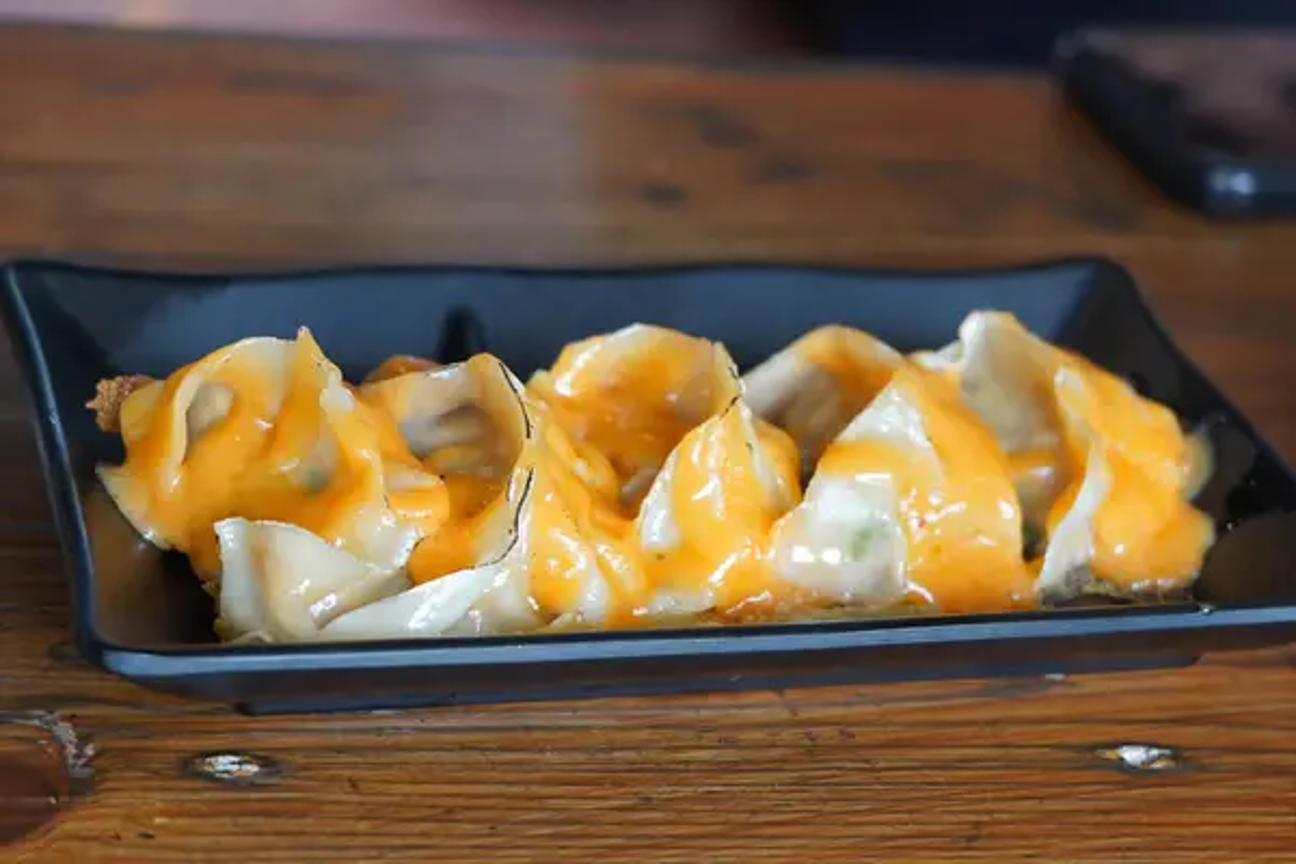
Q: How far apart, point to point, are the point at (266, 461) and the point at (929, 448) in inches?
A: around 4.6 inches
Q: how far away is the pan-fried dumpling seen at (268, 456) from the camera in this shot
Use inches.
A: around 15.7 inches
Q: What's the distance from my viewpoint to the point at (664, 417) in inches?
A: around 17.0 inches
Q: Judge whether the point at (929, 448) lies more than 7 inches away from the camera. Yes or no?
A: yes
